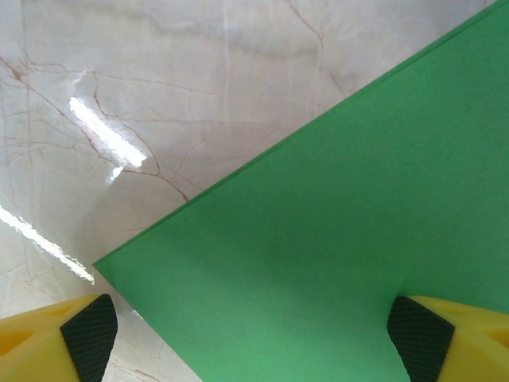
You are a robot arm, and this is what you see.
From the fingertips, the distance to the green paper sheet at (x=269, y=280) comes to 0.4 inches.
